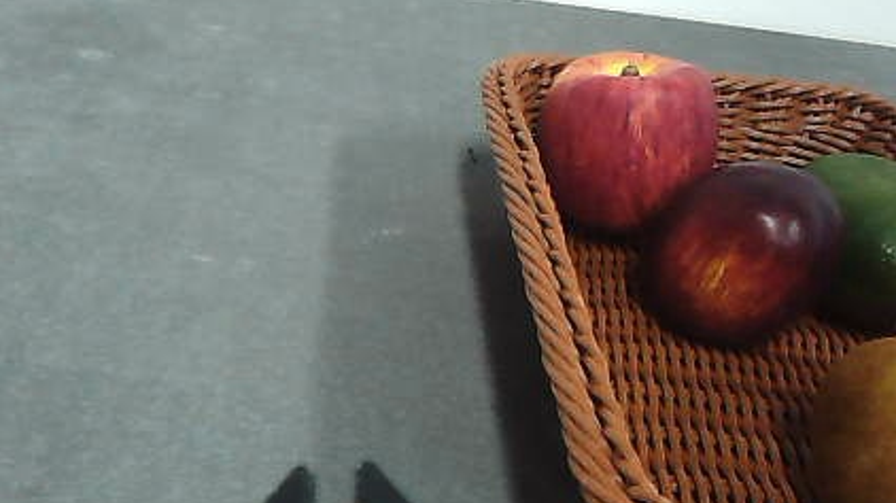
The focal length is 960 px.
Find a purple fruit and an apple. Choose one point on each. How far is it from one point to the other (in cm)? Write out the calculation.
Purple fruit: at (744, 251), depth: about 31.7 cm
Apple: at (627, 139), depth: about 36.1 cm
Difference in the image plane: about 4.9 cm
Depth difference = 36.1 - 31.7 = 4.4 cm
Total distance = sqrt(difference in the image plane^2 + depth difference^2) = sqrt(4.9^2 + 4.4^2) = 6.6 cm
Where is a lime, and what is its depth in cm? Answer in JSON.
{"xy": [892, 238], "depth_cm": 33.6}
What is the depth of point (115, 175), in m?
0.420
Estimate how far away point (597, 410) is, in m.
0.229
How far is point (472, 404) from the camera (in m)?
0.318
